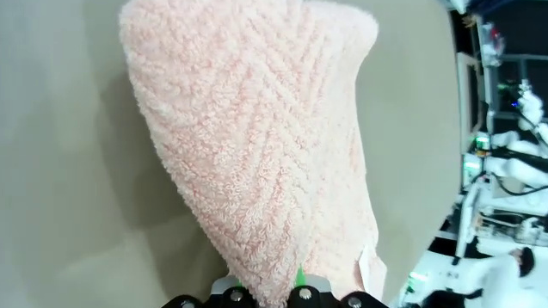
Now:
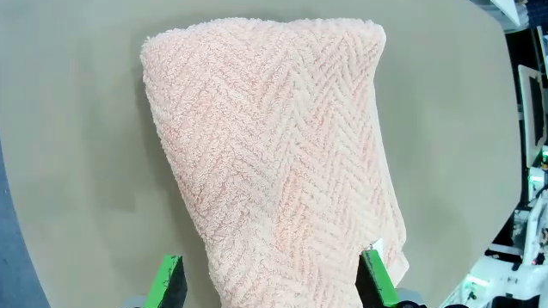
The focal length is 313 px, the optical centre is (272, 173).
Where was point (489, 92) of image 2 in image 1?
[433, 82]
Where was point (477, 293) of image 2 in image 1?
[414, 287]
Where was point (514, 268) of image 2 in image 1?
[454, 263]
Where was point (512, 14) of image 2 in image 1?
[456, 0]
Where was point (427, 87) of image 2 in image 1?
[368, 79]
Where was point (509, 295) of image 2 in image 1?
[449, 289]
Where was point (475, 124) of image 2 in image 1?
[418, 118]
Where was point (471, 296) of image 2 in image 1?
[408, 290]
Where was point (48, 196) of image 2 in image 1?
out of view
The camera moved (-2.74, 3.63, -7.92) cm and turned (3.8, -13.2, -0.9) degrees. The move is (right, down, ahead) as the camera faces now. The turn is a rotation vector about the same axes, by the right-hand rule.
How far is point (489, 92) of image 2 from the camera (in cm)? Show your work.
Match in image 1: (433, 82)
Lens distortion: too large to triangulate
Depth by eye: about 59.5 cm
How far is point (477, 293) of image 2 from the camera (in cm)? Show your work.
Match in image 1: (414, 287)
Lens distortion: too large to triangulate
Depth by eye: about 81.5 cm
